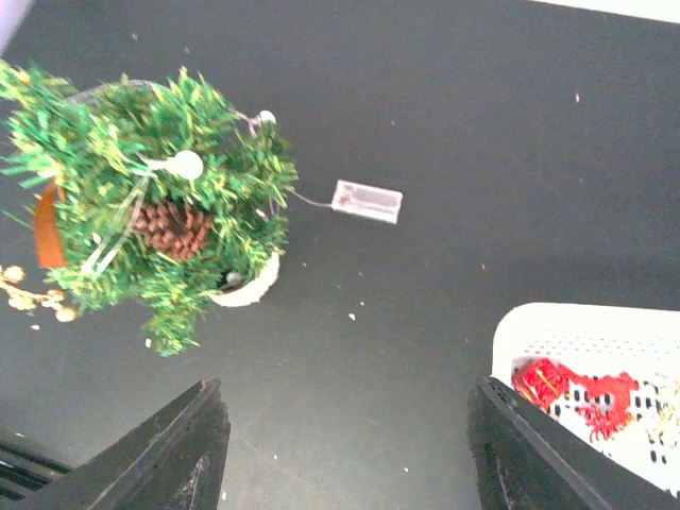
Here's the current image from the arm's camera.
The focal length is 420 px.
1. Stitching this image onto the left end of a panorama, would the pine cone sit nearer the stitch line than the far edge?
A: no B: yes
A
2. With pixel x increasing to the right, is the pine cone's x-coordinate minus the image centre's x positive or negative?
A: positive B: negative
B
